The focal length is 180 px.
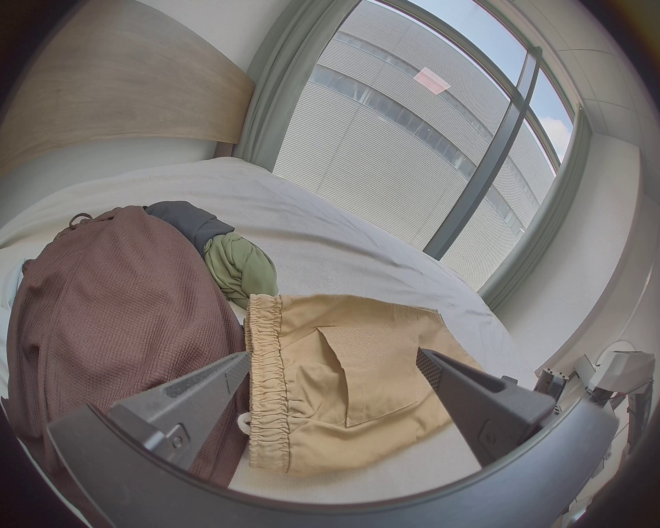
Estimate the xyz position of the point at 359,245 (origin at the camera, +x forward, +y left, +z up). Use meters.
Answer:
(0.600, -0.100, 0.064)

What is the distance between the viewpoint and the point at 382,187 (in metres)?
1.152

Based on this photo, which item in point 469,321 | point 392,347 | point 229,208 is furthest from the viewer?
point 469,321

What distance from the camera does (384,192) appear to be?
1.169 m

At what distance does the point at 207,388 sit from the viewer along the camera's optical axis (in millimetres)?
50

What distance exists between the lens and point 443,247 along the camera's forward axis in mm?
1248

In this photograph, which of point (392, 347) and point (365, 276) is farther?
point (365, 276)

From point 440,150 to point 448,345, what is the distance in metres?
1.303

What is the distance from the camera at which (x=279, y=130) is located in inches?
33.67

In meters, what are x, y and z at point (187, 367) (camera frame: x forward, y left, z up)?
(0.099, 0.108, -0.078)

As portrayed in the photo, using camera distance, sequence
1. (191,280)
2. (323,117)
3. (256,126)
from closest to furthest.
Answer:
(191,280)
(256,126)
(323,117)

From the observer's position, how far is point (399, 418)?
15.0 centimetres

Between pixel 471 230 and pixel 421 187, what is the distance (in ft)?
1.814

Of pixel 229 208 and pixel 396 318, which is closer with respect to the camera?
pixel 396 318

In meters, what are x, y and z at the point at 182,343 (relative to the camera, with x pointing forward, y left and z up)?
(0.103, 0.113, -0.060)

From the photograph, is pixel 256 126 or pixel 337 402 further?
pixel 256 126

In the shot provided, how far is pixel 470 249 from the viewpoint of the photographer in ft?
4.146

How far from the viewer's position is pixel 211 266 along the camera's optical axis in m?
0.201

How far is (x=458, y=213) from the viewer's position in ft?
3.832

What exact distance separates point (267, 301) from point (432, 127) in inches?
55.62

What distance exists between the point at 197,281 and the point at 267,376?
0.392 feet

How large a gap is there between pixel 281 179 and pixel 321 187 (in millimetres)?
297

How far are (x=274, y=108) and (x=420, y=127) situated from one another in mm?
924
